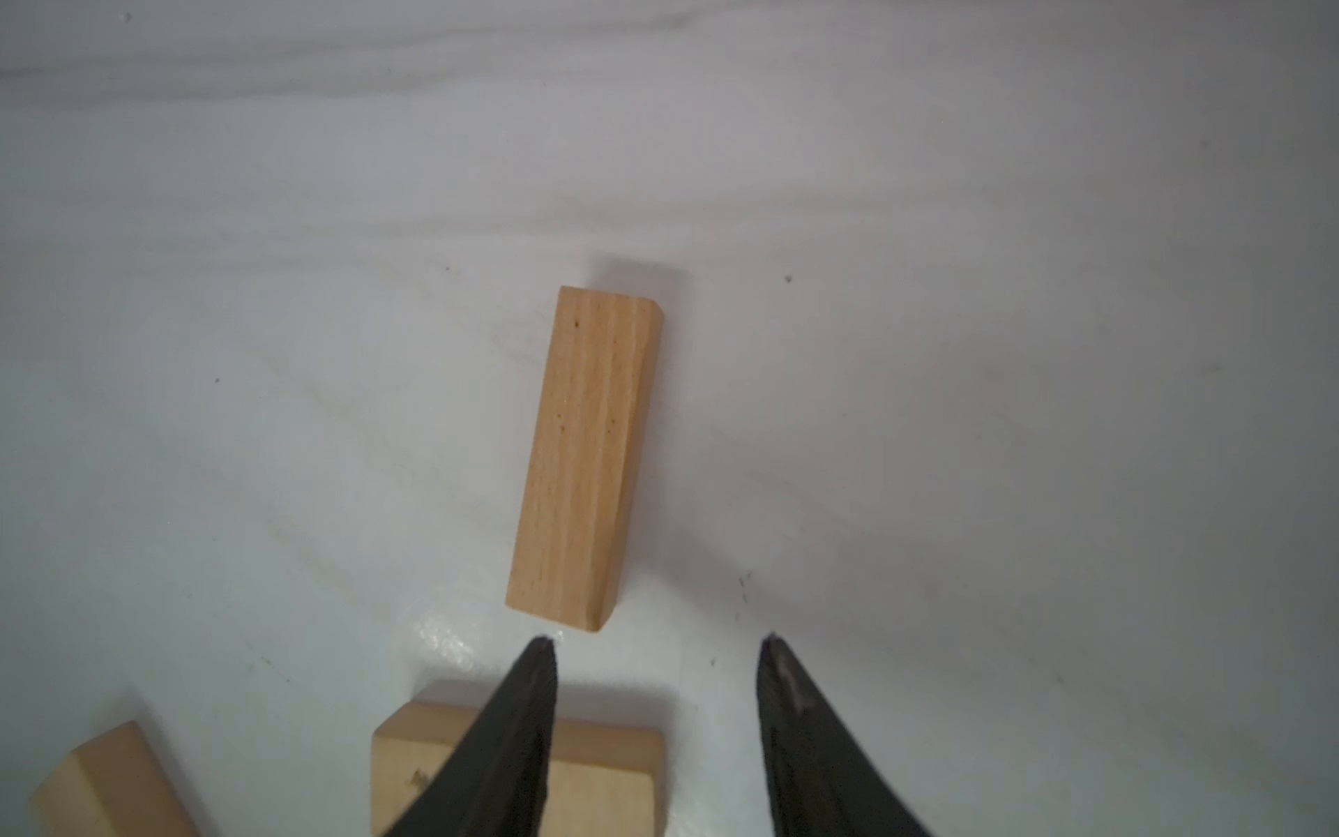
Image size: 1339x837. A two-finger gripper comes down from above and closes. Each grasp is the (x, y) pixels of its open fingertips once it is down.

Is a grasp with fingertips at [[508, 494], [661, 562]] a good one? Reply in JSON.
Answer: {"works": true}

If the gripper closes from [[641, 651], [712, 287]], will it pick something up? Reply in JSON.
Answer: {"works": false, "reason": "slips"}

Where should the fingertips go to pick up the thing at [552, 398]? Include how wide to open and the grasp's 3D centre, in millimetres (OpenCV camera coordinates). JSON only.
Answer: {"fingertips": [[512, 435], [682, 474]], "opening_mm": 47, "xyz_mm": [-16, 14, 123]}

